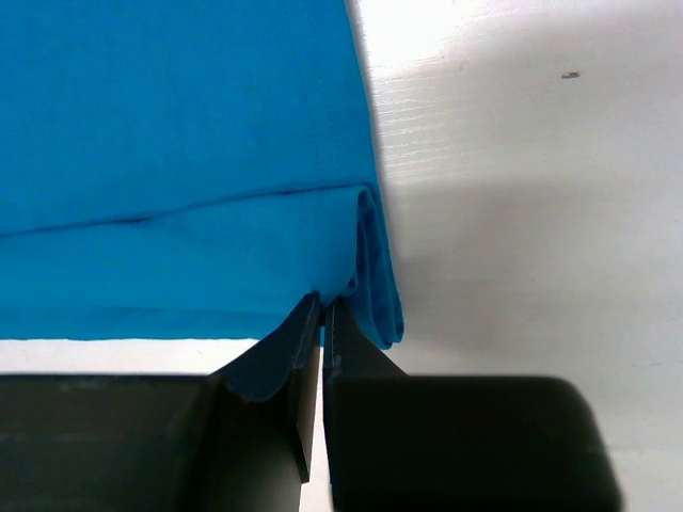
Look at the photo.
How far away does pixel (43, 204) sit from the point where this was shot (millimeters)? approx. 166 millimetres
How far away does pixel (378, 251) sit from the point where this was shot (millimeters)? approx. 143 millimetres
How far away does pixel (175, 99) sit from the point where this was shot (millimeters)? approx. 137 millimetres
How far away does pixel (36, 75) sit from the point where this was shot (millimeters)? approx. 144 millimetres
